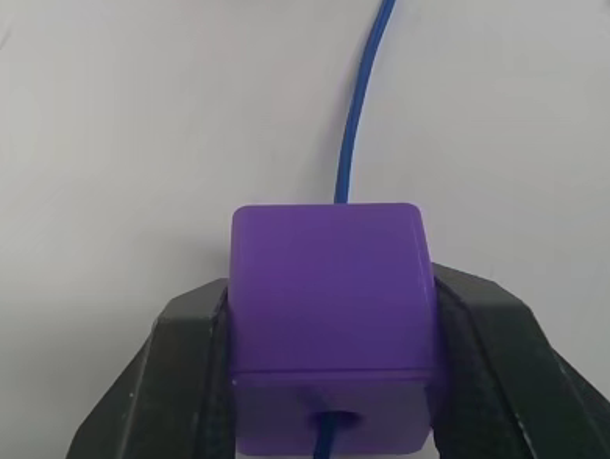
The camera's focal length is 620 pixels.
Measure how far the small purple plastic cube at pixel (329,330) and pixel (239,431) are from each other. Use inches.
Answer: 0.9 inches.
what depth is the small purple plastic cube at pixel (329,330) at
A: 1.8 inches
B: 3.2 inches
Answer: B
What's the as-the-crow-flies distance from pixel (411,409) to pixel (584,391)?
A: 0.5 inches
B: 1.9 inches
C: 1.0 inches
Answer: C
